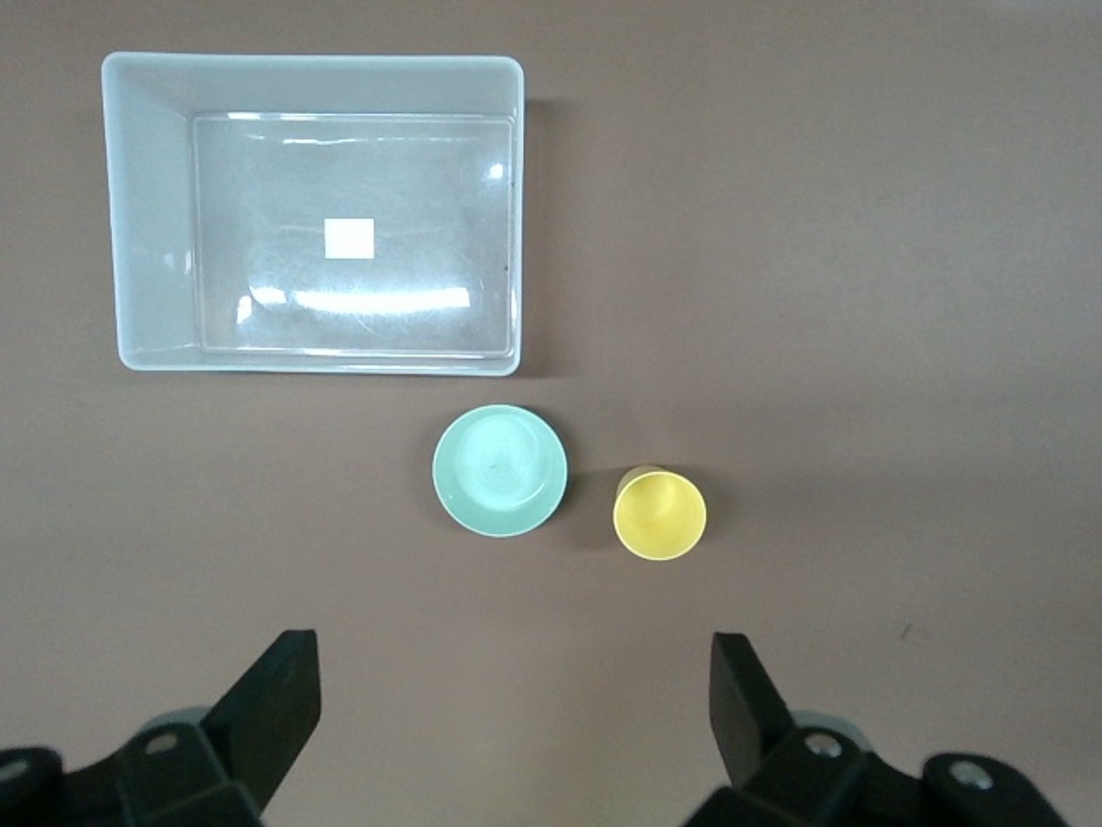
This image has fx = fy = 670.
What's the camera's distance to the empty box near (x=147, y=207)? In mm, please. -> 553
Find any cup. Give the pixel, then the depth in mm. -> (x=658, y=514), 605 mm
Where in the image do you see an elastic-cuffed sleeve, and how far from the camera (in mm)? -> Not visible.
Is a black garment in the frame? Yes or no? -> No.
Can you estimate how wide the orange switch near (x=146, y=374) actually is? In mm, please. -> Orange switch not found.
